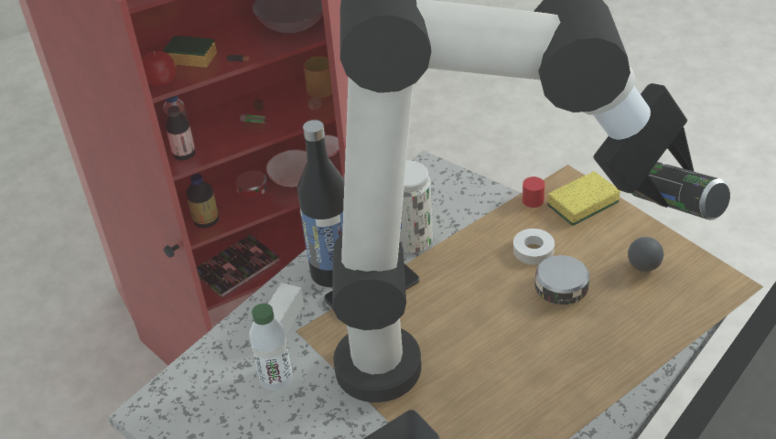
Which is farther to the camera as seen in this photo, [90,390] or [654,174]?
[90,390]

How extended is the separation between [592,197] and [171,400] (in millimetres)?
780

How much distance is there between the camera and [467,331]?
158.1 cm

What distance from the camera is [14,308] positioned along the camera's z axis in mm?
2857

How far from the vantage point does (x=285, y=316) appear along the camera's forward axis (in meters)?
1.58

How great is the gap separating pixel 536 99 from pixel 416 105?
0.41 metres

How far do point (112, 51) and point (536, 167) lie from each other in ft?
5.39

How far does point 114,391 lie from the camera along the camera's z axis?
2610 millimetres

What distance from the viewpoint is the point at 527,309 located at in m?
1.61

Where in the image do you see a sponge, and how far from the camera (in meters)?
(583, 198), 1.756 meters

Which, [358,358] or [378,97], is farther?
[358,358]

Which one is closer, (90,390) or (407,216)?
(407,216)

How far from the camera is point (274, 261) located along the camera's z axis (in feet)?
9.53

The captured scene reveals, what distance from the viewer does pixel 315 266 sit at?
65.02 inches

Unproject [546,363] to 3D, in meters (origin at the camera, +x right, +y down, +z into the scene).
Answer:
(0.238, 0.216, 1.523)

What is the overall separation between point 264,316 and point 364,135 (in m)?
0.36

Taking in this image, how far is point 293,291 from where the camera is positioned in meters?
1.61

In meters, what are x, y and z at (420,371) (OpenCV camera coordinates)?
(0.048, 0.227, 1.517)
